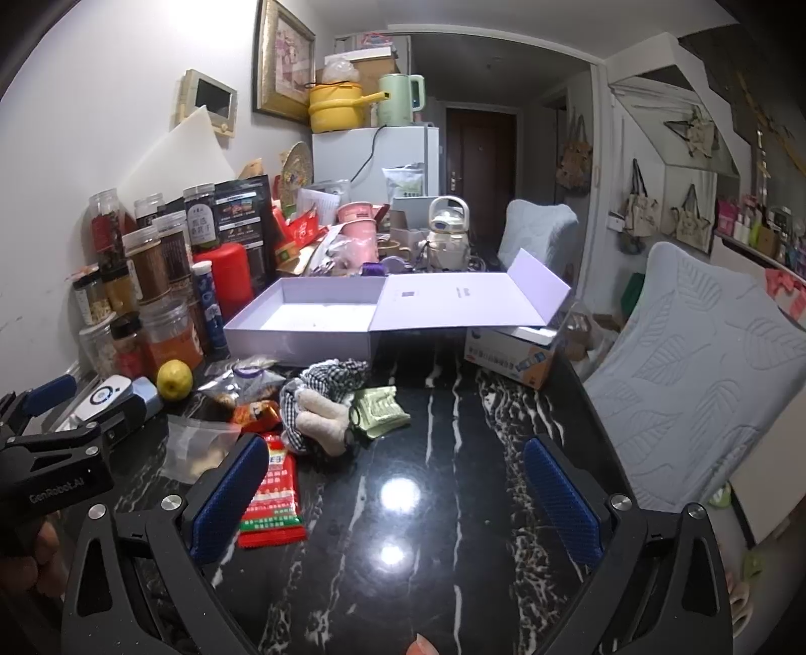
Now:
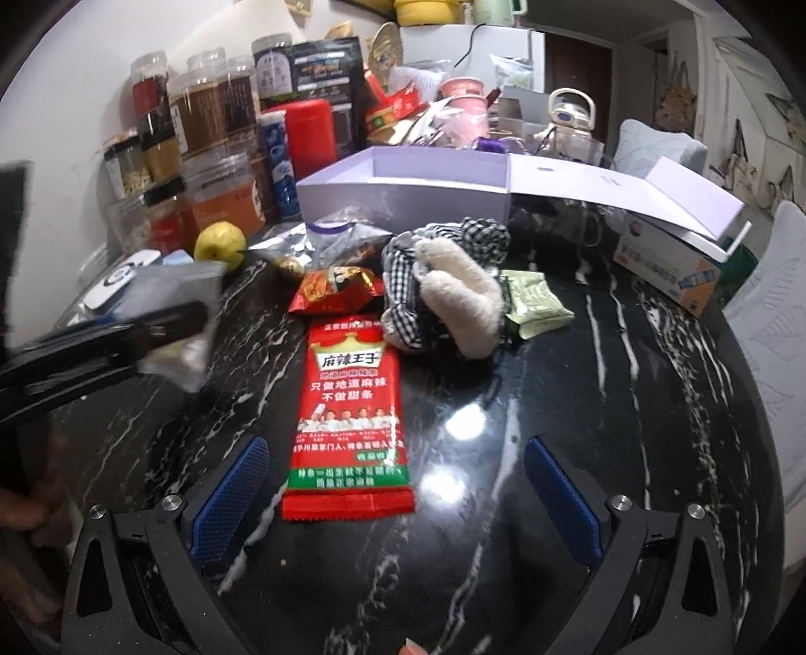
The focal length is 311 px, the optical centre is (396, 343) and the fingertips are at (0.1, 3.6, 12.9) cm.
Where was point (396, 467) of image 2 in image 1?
[295, 516]
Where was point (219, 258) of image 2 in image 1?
[175, 389]
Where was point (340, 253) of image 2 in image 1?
[255, 392]
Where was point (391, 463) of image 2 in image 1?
[291, 514]
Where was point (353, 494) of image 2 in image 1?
[274, 531]
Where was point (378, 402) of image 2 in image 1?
[283, 483]
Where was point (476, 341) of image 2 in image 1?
[333, 446]
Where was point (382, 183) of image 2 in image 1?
[282, 330]
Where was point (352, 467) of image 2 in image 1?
[272, 517]
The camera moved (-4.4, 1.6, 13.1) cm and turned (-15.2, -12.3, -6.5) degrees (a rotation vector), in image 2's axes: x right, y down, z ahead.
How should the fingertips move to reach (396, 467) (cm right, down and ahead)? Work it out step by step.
Same point in image 1: (295, 516)
Lens distortion: too large to triangulate
Depth by eye ≈ 12.9 cm
Right of the camera ≈ 0.0 cm
Down from the camera ≈ 5.4 cm
From the fingertips = (right, down, depth) - fingertips = (0.0, 5.4, 12.9) - (0.1, 3.6, 12.9) = (-0.1, 1.8, 0.0) cm
Between the fingers? maybe
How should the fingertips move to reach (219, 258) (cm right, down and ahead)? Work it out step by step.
Same point in image 1: (175, 389)
Lens distortion: too large to triangulate
Depth by eye ≈ 24.7 cm
Right of the camera ≈ -16.4 cm
Down from the camera ≈ -7.9 cm
From the fingertips = (right, down, depth) - fingertips = (-16.4, -7.9, 24.7) - (0.1, 3.6, 12.9) = (-16.5, -11.5, 11.8) cm
Between the fingers? no
